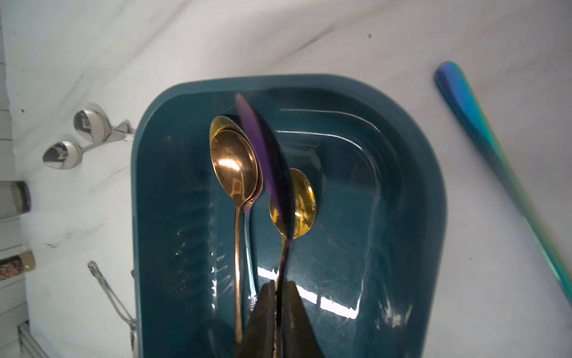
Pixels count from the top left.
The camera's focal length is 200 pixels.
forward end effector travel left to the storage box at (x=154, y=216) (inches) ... 2.1
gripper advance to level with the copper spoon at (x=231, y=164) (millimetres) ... 69
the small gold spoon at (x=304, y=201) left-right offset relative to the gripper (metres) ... right by 0.017
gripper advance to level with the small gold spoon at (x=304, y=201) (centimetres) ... 5.1
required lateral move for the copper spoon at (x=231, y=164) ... left
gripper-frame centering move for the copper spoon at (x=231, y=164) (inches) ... left by 1.3; up by 1.3
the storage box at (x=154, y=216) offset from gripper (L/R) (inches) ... left by 3.5
